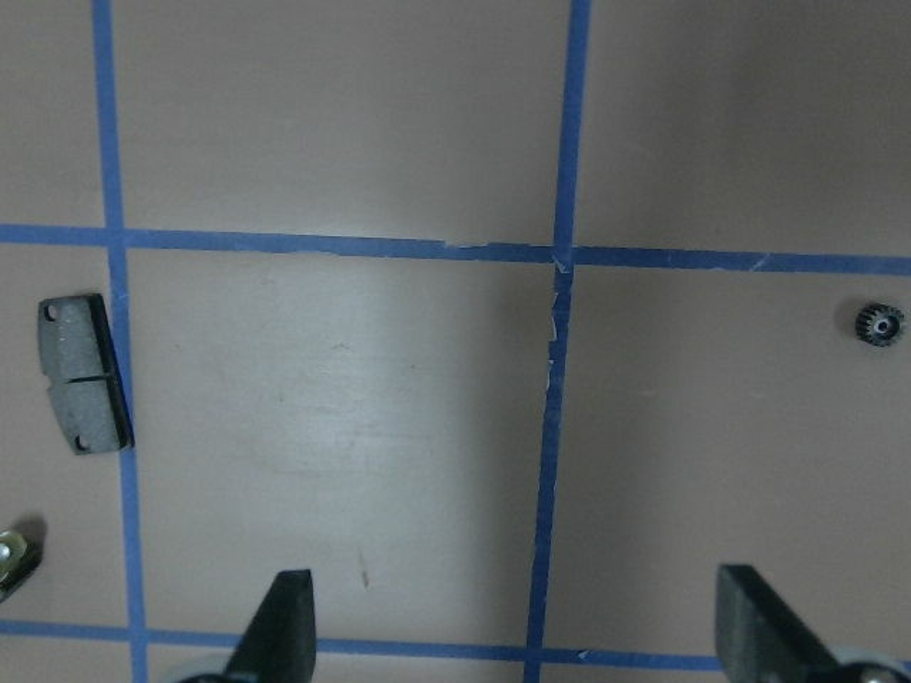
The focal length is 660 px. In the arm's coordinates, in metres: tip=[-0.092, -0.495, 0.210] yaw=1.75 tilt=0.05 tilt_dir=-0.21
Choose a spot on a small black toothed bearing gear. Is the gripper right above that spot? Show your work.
Small black toothed bearing gear: at (880, 323)
Where the gripper would land: (491, 387)
Offset right in the picture: about 0.207 m
Offset up in the picture: about 0.032 m
Picture right, in the arm's axes = (cos(yaw), sin(yaw)) = (cos(1.75), sin(1.75)) = (-0.178, 0.984)
Picture up, in the arm's axes = (-sin(yaw), cos(yaw)) = (-0.984, -0.178)
Move = offset right * picture right + offset up * picture up = 0.207 * (-0.178, 0.984) + 0.032 * (-0.984, -0.178) = (-0.068, 0.198) m
New position = tip + move = (-0.092, -0.495) + (-0.068, 0.198) = (-0.160, -0.297) m
Length of the move = sqrt((-0.068)^2 + 0.198^2) = 0.209 m
Lined up (within 0.02 m)? 0.209 >= 0.02, so no
